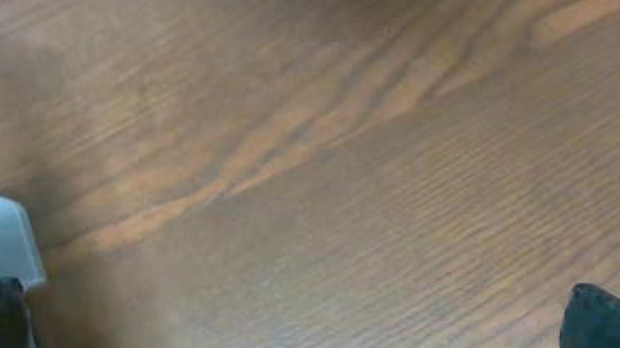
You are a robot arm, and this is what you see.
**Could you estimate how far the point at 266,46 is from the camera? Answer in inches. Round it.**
about 15 inches

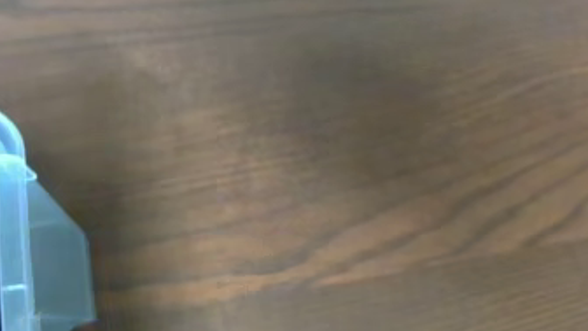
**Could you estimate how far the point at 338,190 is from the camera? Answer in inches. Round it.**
about 15 inches

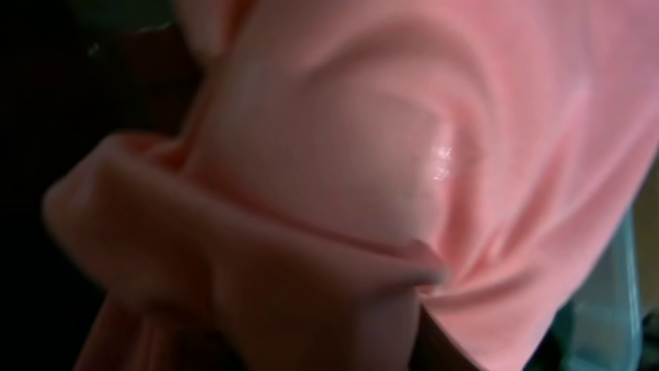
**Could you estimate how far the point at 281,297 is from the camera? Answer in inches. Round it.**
about 3 inches

